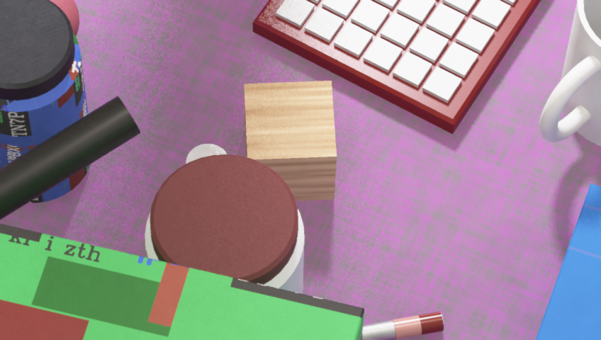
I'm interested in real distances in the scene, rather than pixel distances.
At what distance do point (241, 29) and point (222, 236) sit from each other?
225 mm

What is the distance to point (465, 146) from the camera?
131.2cm

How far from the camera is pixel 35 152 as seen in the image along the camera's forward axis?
3.849 feet

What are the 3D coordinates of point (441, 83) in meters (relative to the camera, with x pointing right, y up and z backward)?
(0.078, 0.048, -1.312)

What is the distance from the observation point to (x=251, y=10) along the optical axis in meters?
1.355

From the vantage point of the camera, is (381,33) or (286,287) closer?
(286,287)

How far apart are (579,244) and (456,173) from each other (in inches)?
3.41

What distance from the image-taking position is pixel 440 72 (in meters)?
1.316

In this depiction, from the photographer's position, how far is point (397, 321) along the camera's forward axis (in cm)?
124.7

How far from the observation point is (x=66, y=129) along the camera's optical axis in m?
1.177

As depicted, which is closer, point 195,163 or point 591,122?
point 195,163

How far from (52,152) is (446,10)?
10.84 inches

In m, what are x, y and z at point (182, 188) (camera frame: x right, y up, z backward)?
(-0.058, -0.009, -1.166)

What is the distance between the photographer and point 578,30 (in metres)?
1.254

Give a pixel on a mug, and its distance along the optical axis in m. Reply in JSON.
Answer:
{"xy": [578, 81], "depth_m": 1.242}

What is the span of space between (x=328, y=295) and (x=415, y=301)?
0.047 metres

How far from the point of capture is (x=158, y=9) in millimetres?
1354

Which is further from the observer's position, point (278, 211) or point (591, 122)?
point (591, 122)
